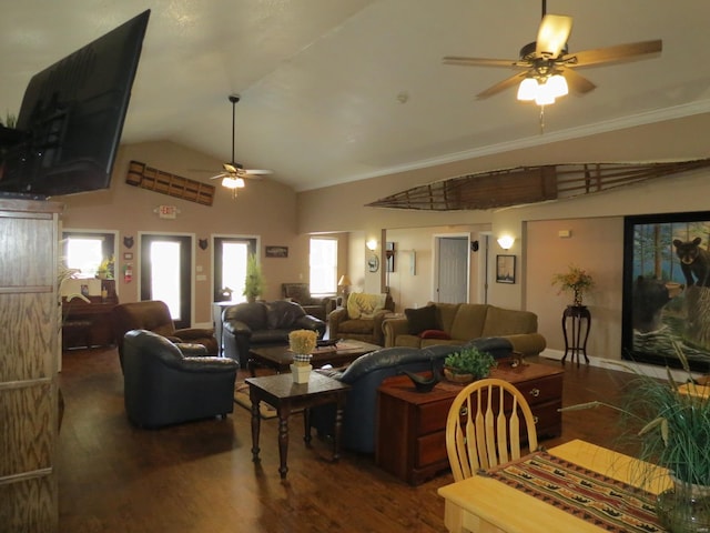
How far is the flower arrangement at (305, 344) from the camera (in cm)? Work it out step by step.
Opposite edges: (303, 329), (303, 363)
True size ≈ 25.2 cm
Apparent size = 363 - 329 = 34 px
Focal length ≈ 480 px
Distance = focal length · true size / apparent size = 480 · 25.2 / 34 = 355.8 cm
